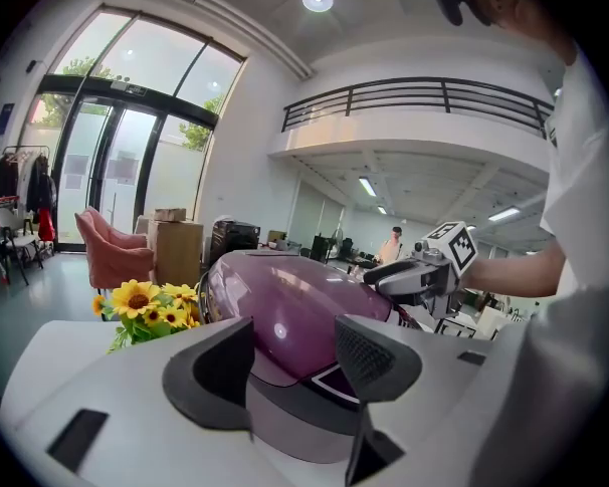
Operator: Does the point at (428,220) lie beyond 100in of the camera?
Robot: Yes
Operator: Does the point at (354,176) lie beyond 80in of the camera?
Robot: Yes
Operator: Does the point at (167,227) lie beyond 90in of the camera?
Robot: No
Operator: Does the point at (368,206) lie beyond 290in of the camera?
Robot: No
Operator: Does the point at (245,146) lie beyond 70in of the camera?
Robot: Yes
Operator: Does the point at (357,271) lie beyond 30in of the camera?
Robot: Yes
